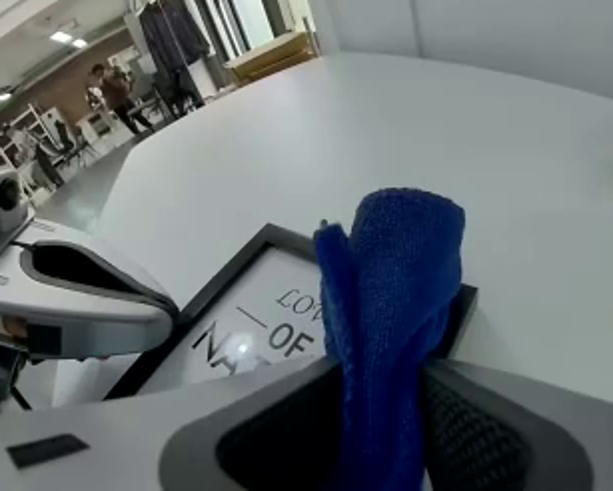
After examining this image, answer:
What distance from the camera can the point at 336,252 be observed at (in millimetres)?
111

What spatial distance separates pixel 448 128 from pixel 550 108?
0.117 m

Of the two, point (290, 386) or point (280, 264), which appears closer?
point (290, 386)

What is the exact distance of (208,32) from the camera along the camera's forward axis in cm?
253.4

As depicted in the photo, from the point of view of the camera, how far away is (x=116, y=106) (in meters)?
3.685

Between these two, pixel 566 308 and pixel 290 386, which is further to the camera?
pixel 566 308

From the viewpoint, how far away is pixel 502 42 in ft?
1.144

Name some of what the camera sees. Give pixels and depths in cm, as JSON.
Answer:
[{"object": "blue cloth", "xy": [384, 354], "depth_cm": 9.5}]

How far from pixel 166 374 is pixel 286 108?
1.361 feet

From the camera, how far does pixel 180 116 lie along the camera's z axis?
3.542m

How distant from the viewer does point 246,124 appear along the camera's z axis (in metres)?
0.468

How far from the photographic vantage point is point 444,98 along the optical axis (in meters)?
0.309

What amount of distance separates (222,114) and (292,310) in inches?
20.72

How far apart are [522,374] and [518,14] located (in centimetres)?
49.0

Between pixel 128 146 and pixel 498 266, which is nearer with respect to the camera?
pixel 498 266

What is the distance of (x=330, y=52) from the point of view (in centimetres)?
75.1

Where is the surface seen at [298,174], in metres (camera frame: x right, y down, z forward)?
(-0.009, -0.067, 0.287)

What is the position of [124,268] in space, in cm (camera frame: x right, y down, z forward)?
(-11.7, 1.6, 19.0)
